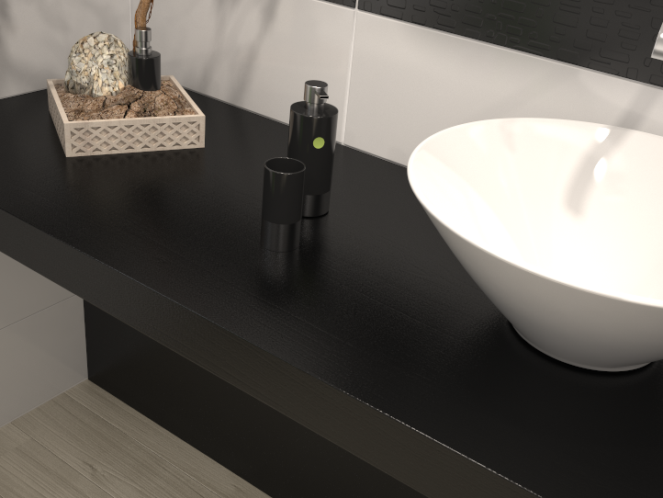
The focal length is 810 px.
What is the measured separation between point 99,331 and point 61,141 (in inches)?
29.1

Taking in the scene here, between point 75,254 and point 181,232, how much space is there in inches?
6.4

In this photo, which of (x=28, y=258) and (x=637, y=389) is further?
(x=28, y=258)

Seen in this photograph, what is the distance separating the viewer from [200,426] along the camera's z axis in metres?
2.03

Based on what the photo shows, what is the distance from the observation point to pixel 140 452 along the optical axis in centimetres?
205

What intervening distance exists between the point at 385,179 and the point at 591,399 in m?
0.67

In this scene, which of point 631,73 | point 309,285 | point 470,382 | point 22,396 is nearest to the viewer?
point 470,382

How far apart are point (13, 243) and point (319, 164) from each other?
0.51 metres

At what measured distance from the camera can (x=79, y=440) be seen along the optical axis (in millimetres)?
2073

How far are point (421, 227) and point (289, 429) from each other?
67 centimetres

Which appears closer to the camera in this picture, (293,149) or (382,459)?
(382,459)

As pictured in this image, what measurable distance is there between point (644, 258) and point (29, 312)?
1468mm

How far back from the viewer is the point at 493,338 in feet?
3.65

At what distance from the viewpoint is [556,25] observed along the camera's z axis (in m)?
1.34

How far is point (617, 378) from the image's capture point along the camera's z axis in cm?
106

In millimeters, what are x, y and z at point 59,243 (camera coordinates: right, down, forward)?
(-412, -8, 1249)

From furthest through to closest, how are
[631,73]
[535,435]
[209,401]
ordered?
[209,401] > [631,73] > [535,435]

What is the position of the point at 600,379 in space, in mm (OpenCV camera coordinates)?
(349, 169, 1050)

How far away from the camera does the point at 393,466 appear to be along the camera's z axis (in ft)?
3.20

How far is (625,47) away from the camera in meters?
1.28

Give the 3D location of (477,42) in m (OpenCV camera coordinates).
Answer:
(0.26, -0.37, 1.44)

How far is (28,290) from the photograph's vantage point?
2.00 m

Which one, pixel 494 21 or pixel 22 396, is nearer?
pixel 494 21
